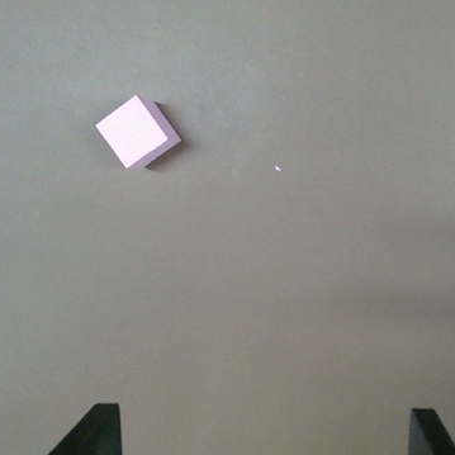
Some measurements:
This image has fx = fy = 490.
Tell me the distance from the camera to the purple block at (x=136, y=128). 21.9 inches.
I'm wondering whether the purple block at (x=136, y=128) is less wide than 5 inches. Yes.
